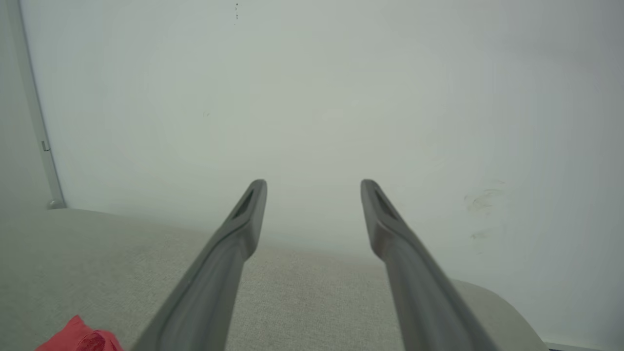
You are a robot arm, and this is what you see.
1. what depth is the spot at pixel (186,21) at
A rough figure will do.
62 cm
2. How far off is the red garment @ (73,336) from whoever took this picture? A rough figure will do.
25 cm
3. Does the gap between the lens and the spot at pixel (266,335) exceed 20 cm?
yes
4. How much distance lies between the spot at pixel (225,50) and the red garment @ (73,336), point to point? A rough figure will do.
62 cm
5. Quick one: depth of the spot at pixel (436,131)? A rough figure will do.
56 cm
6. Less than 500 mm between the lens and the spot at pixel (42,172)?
no
